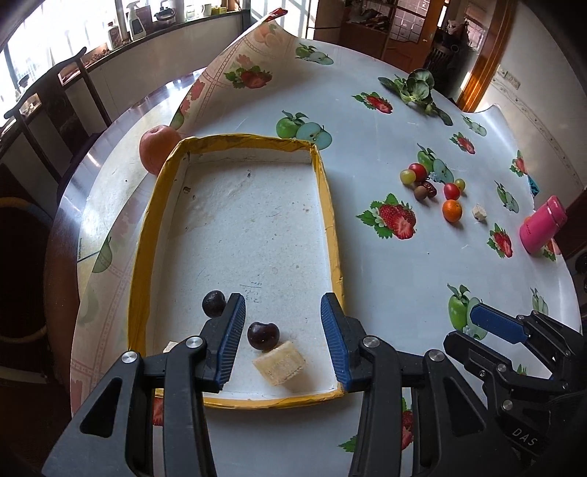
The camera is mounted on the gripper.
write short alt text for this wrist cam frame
Black robot grippers reach over a yellow-rimmed white tray on a table with a strawberry-print cloth.
How far apart are the dark cherry at pixel (262, 335) and the spot at pixel (380, 225) in real space, point to point?
About 19.7 cm.
The spot at pixel (171, 264) and the spot at pixel (394, 147): which one is nearer to the camera?
The spot at pixel (171, 264).
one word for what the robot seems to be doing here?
Sorting
Which one is more in the foreground, the spot at pixel (263, 306) or the dark cherry at pixel (262, 335)?
The dark cherry at pixel (262, 335).
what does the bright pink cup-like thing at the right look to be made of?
Probably plastic
